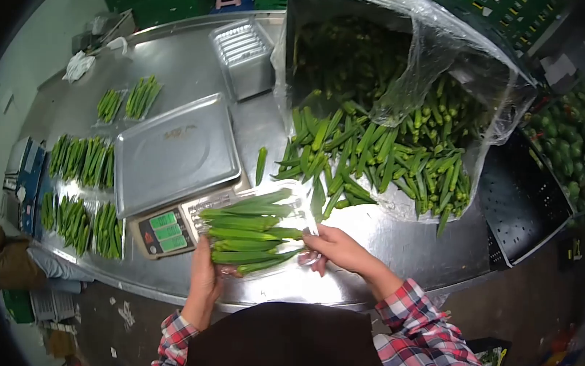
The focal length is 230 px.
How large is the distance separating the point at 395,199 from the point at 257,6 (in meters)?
1.878

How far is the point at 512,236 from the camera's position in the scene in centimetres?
60.3

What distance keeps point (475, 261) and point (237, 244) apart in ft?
2.232

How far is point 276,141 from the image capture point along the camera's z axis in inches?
24.05

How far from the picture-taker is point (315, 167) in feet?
1.797

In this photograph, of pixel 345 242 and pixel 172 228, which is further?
pixel 172 228

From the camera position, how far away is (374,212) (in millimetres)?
538

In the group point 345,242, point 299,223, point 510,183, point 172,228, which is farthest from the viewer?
point 510,183

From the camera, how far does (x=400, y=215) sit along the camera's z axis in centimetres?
53.5

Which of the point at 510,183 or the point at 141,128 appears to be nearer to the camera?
the point at 141,128

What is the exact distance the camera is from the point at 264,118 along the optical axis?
2.098 ft

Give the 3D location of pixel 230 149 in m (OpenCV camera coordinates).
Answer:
(-0.135, -0.072, 0.470)

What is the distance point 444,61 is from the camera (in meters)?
0.310

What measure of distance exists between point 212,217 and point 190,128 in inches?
9.88

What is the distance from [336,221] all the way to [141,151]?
51.9 centimetres

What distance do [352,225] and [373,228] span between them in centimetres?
5.3

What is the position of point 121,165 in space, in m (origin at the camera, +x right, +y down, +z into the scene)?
(-0.437, -0.044, 0.445)

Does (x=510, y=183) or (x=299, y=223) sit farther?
(x=510, y=183)

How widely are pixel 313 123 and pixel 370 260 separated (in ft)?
1.205

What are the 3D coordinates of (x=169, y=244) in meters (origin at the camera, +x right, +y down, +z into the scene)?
(-0.301, 0.146, 0.469)

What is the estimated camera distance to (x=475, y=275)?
47.6 cm

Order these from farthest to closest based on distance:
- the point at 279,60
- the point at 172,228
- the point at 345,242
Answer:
the point at 172,228 > the point at 279,60 > the point at 345,242

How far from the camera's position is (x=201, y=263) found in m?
0.333
